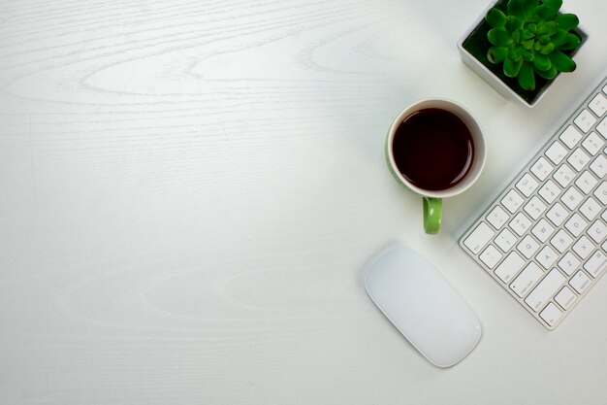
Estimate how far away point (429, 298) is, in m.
0.641
